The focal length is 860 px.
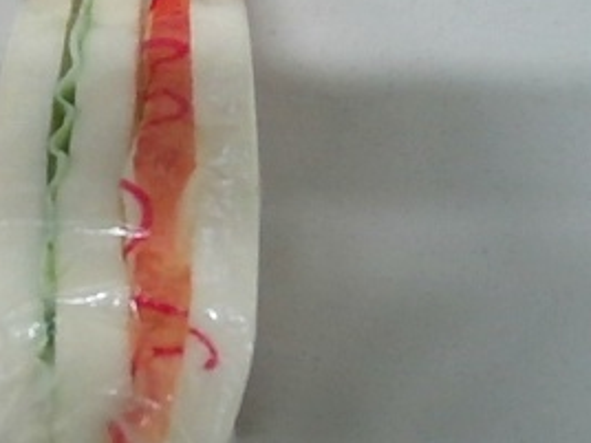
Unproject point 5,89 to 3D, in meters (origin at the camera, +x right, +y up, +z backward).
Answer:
(-0.050, 0.023, -0.141)

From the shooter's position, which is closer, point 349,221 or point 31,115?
point 31,115

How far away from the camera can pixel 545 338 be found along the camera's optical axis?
0.240m

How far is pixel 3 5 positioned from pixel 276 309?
0.338ft

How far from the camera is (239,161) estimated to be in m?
0.135

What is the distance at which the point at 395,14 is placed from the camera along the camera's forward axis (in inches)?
8.17

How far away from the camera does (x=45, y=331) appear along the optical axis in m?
0.122

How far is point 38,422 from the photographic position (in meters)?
0.119

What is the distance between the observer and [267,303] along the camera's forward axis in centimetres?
22.6

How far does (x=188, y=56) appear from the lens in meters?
0.145

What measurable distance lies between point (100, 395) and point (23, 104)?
5.2 cm

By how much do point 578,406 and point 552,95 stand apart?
0.288 ft

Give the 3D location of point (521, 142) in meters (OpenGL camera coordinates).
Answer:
(0.055, 0.020, -0.221)

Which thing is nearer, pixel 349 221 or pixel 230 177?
pixel 230 177

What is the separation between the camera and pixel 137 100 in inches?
5.49

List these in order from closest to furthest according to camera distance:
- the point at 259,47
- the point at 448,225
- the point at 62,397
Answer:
the point at 62,397 < the point at 259,47 < the point at 448,225

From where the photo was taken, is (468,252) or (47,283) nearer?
(47,283)

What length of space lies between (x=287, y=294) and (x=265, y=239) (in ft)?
0.054

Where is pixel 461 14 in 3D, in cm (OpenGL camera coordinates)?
(3.9, 4.9, -21.0)

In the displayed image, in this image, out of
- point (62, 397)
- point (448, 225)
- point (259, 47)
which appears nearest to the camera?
point (62, 397)

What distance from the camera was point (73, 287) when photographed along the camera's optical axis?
12.4cm

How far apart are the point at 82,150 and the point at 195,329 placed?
34 mm

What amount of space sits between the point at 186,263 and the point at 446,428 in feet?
0.460
